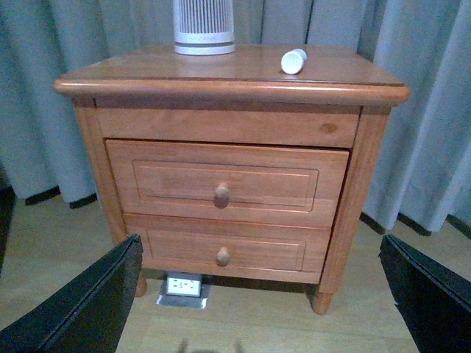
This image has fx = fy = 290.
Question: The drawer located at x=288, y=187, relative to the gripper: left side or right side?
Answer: Right.

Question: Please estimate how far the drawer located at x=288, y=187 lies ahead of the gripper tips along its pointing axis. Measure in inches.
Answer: 12.7 in.

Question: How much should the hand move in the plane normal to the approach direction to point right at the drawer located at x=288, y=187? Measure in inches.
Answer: Right 3.0 in, then down 6.9 in.

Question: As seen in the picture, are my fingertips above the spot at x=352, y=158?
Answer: No.

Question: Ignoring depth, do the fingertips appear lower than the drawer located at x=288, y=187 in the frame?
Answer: Yes.

